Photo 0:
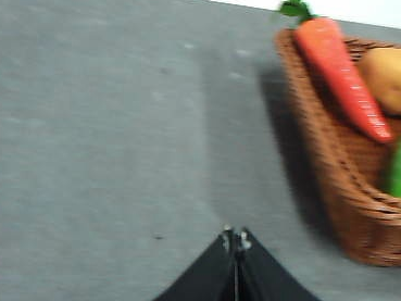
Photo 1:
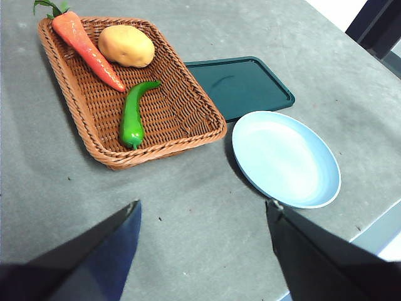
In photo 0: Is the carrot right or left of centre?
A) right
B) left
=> A
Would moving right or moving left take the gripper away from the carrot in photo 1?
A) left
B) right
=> B
